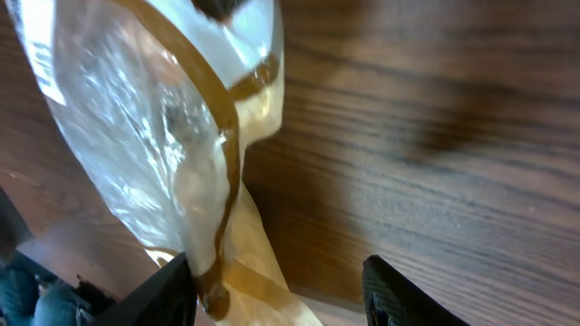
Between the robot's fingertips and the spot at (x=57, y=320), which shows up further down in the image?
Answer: the spot at (x=57, y=320)
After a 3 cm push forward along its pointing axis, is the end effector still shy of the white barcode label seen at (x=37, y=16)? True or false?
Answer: false
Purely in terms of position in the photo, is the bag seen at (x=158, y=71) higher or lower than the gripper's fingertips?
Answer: higher
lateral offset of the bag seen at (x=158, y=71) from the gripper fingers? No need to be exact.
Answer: left by 3 cm
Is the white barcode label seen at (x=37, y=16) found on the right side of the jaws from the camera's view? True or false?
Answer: false
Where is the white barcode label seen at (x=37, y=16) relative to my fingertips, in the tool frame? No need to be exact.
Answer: left by 7 cm, up by 7 cm, forward by 1 cm
